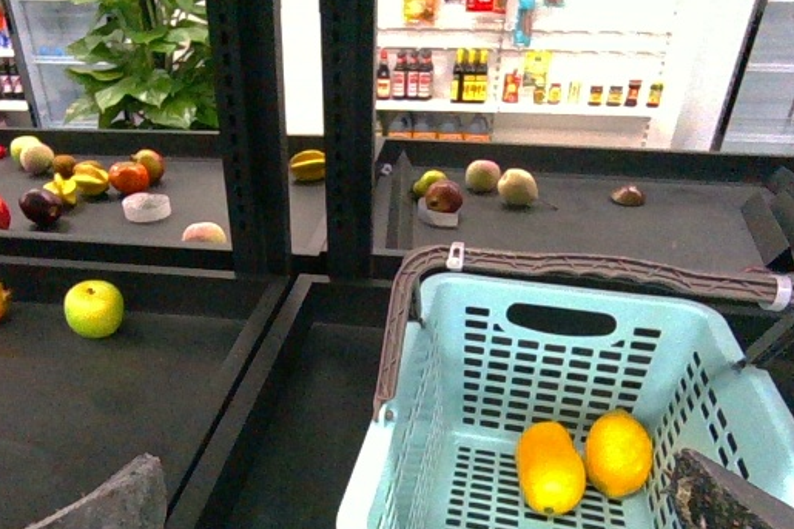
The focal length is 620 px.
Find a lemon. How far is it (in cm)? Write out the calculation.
Location: (619, 452)
Endpoints: (590, 427), (644, 481)
Apparent size = sqrt((644 - 590)**2 + (481 - 427)**2) = 76 px
True size ~ 7.2 cm
Depth = focal length * true size / apparent size = 620 * 7.2 / 76 = 58.7 cm
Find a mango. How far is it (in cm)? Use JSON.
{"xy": [549, 468], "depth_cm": 59.3}
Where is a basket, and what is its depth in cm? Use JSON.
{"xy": [367, 518], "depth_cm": 37.1}
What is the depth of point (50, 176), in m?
1.599
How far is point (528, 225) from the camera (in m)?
1.314
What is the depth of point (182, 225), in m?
1.305
